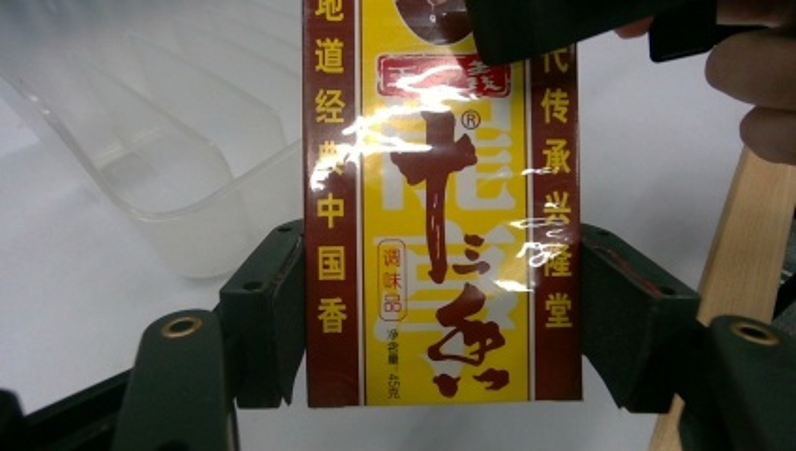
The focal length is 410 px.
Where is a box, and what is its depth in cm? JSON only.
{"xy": [443, 198], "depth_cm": 7.9}
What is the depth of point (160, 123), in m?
0.167
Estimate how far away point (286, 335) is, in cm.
7.0
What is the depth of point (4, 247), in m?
0.195
